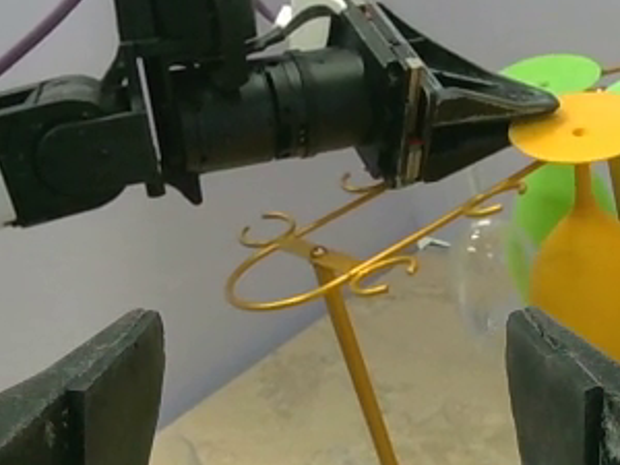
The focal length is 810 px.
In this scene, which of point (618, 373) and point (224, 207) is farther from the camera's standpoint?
point (224, 207)

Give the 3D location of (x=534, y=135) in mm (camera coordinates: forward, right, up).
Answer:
(435, 121, 52)

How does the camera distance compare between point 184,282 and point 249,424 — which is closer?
point 249,424

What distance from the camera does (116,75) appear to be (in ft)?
1.313

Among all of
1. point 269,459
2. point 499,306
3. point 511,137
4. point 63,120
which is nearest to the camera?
point 63,120

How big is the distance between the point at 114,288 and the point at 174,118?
1.747 feet

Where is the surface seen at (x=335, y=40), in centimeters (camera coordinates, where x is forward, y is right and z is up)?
(47.1, 1.5, 11.1)

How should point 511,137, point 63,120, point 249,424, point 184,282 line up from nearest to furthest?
1. point 63,120
2. point 511,137
3. point 249,424
4. point 184,282

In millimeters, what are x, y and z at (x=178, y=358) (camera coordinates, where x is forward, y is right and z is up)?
(956, -153, -148)

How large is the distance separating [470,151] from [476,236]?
5.26 inches

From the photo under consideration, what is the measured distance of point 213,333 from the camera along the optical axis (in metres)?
0.981

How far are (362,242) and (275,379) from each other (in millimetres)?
258

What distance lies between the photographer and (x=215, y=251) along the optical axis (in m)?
0.970

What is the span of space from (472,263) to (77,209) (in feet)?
0.926

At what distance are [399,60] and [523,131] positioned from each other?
83 millimetres

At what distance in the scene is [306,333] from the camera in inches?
39.65

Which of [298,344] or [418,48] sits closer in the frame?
[418,48]

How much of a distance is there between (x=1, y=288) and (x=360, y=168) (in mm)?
479

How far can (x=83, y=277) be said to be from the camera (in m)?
0.874

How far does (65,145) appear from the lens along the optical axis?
38.8 centimetres

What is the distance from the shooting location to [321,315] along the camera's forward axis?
3.464ft

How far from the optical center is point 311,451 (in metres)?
0.803

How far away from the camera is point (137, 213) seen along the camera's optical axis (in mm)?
902
